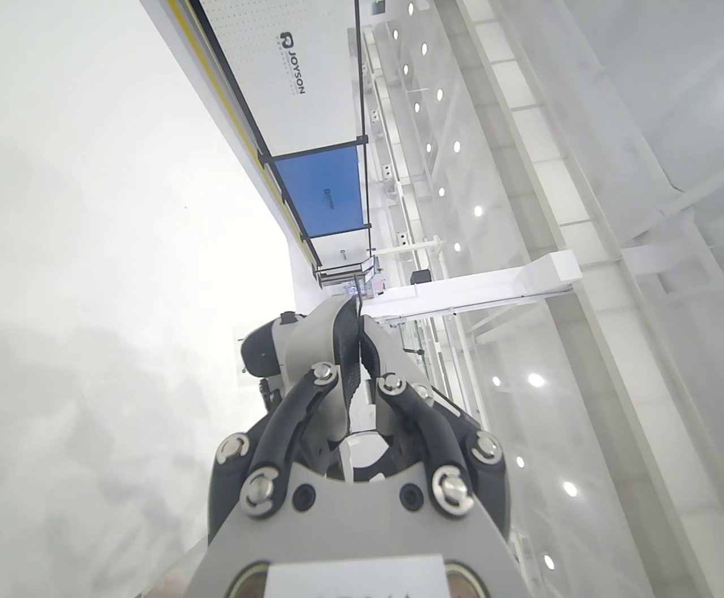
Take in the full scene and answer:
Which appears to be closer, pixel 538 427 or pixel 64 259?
pixel 64 259

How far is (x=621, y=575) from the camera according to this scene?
8.328ft

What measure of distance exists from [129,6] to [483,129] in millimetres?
4907

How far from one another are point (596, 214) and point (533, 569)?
4880 mm

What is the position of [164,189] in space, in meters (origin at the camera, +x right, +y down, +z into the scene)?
(-0.209, -0.128, 0.274)

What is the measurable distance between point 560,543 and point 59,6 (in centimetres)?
522.7

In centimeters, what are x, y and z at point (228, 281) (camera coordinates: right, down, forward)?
(-19.2, -3.9, 37.6)

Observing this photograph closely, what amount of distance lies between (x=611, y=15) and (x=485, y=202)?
203.3 cm

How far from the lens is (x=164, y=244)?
10.31 inches

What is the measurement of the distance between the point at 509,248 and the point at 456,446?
4340mm

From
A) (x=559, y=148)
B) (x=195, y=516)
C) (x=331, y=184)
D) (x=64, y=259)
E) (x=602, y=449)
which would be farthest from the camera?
(x=559, y=148)

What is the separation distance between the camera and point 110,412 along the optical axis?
18.5cm

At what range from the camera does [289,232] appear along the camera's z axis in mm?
2506

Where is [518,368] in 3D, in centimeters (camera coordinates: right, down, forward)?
(240.0, 89.6, 371.6)

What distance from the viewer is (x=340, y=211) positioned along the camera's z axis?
2.452 meters

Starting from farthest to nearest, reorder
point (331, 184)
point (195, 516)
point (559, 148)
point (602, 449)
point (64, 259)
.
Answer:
point (559, 148) → point (602, 449) → point (331, 184) → point (195, 516) → point (64, 259)

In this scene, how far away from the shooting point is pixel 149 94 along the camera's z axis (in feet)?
0.887

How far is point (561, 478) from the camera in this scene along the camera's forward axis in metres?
3.132

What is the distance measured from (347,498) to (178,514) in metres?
0.265

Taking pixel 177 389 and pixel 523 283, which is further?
pixel 523 283

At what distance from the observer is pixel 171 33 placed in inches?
45.38

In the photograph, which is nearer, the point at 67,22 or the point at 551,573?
the point at 67,22

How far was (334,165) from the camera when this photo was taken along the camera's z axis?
2.040 metres
